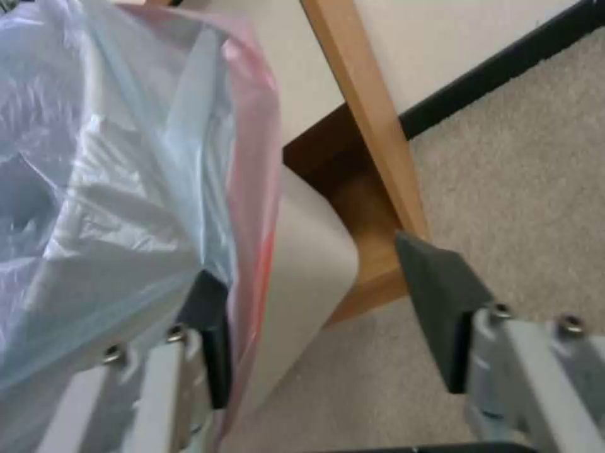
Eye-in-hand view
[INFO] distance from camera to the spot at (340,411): 47.5 cm
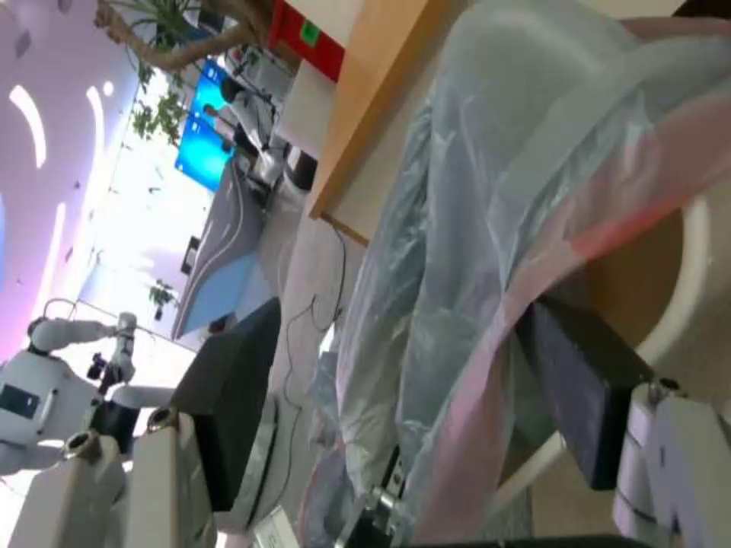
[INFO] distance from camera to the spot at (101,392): 147.2 cm
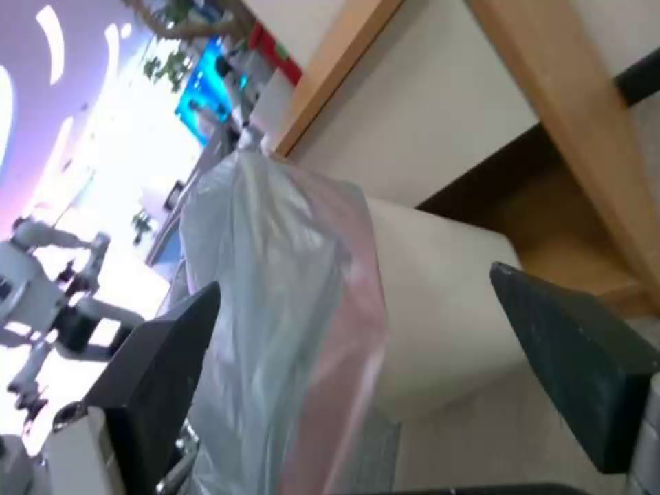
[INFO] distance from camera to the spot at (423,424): 63.3 cm
